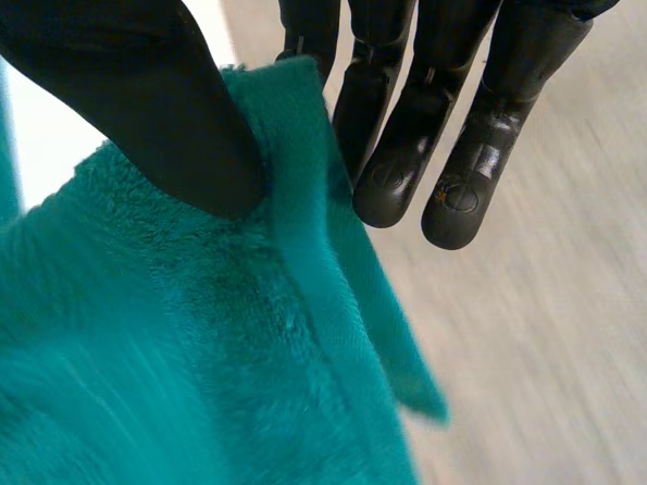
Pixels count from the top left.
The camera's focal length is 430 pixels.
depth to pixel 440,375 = 0.55 meters
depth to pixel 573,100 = 0.51 meters
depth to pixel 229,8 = 0.71 meters
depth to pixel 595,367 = 0.49 meters
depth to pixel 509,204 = 0.53 meters
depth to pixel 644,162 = 0.48 meters
